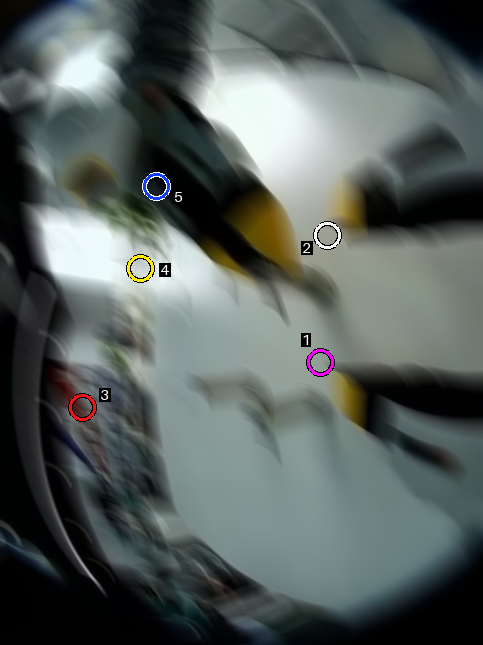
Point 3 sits 3.253 meters from the camera.
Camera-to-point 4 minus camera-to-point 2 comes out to 1.295 meters.
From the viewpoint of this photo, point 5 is 0.122 meters away.
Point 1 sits 0.161 meters from the camera.
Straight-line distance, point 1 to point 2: 0.107 meters.
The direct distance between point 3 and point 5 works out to 5.207 meters.
